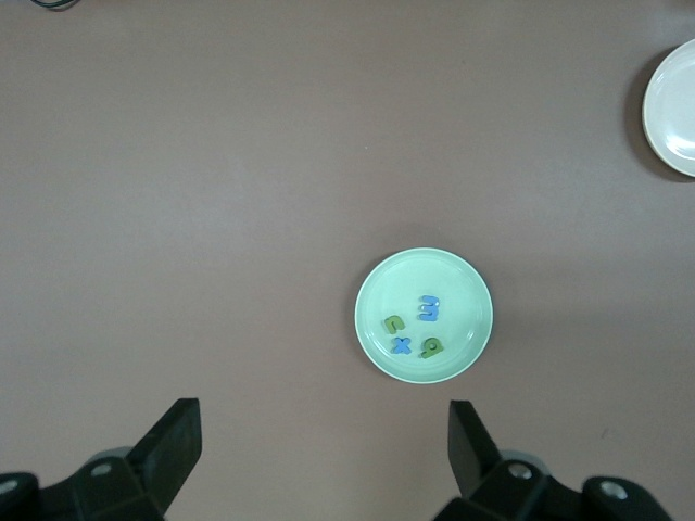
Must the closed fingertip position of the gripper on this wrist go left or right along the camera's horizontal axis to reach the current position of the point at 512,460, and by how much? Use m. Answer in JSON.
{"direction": "right", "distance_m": 0.052}

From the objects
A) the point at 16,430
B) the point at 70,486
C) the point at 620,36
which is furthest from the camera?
the point at 16,430

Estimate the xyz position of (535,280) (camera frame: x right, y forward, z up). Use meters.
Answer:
(0.278, 0.631, -0.023)

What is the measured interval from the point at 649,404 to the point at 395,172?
0.53m

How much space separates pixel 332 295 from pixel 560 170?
38.6cm

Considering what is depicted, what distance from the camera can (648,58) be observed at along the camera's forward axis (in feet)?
1.99

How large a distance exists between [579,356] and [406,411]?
27.7cm

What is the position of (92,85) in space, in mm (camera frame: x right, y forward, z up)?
(-383, 618, 267)

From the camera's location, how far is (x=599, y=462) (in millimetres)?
651

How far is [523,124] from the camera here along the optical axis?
615mm

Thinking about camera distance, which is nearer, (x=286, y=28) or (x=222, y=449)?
(x=286, y=28)

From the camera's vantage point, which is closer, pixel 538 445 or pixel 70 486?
pixel 70 486

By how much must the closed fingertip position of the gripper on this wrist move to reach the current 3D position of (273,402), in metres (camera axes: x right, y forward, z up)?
(-0.110, 0.485, -0.150)

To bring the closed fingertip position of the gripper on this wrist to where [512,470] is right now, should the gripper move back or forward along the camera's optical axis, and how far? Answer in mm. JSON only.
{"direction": "back", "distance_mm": 59}

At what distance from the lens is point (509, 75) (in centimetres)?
61.1

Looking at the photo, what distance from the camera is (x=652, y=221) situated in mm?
623

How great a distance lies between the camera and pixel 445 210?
626 millimetres

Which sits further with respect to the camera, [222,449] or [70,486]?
[222,449]

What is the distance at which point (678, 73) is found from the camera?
1.932 ft

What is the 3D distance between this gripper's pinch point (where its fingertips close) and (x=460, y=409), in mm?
54

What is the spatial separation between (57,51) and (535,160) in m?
0.72

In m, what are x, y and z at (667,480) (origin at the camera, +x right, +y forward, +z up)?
(0.493, 0.652, -0.335)

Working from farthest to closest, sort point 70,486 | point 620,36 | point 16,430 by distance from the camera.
point 16,430 > point 620,36 > point 70,486

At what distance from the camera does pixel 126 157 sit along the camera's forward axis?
625mm

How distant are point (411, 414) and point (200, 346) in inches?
13.40

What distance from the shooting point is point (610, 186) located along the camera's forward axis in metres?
0.62

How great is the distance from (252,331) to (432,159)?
375 millimetres
